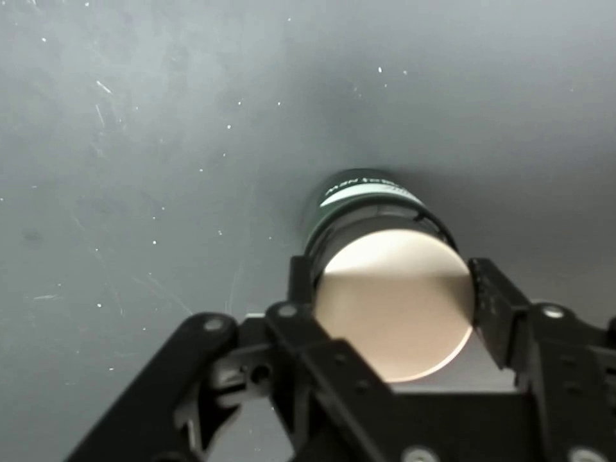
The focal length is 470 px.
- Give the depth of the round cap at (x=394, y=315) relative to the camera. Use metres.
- about 0.160 metres
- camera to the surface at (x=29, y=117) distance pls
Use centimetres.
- about 26.0 centimetres
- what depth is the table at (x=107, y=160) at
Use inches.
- about 10.4 inches
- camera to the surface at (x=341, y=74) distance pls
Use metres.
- about 0.247 metres
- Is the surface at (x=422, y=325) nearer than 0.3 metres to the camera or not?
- yep
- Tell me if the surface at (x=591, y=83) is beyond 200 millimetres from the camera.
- yep
